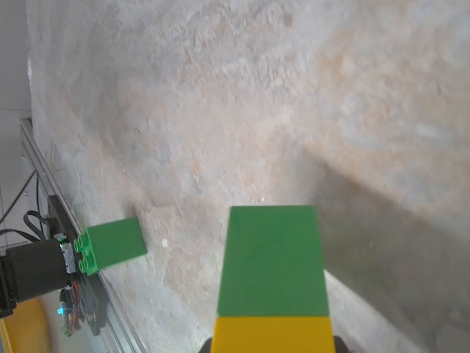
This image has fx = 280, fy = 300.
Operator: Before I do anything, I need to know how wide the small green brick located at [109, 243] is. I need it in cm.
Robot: 3.1 cm, roughly.
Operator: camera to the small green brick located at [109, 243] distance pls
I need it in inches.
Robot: Around 8.9 in.
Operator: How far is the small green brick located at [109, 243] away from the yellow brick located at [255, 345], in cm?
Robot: I'd say 18.9 cm.
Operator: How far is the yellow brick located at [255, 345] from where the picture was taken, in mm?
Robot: 84 mm.
